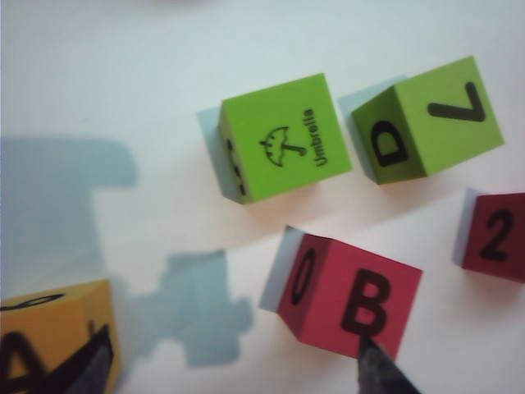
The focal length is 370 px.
Is the yellow-orange block near column 47, row 324 positioned on the right or on the left of the lime-green cube near column 280, row 130, as seen in the image? Answer in JSON.
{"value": "left"}
For reaching the yellow-orange block near column 47, row 324, does the lime-green cube near column 280, row 130 go up or down in the picture? Answer in JSON.
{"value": "down"}
Does the gripper overshoot the lime-green cube near column 280, row 130 with its fingertips when it advances 5 in in its pointing direction? Answer in JSON.
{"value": true}
